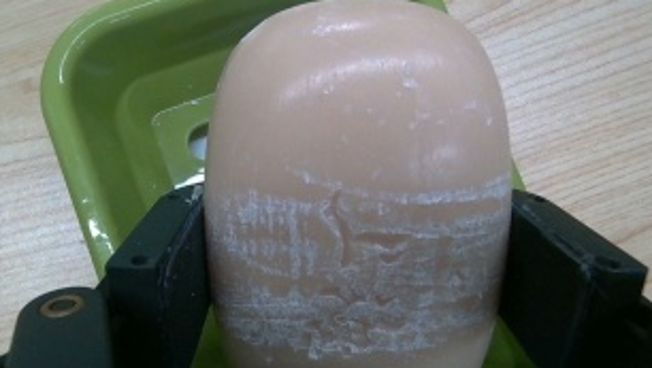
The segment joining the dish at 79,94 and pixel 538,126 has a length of five inches.
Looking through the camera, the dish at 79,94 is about four inches away.
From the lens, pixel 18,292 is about five inches away.
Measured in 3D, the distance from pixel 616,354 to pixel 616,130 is four inches.
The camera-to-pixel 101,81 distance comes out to four inches.
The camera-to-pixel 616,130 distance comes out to six inches.
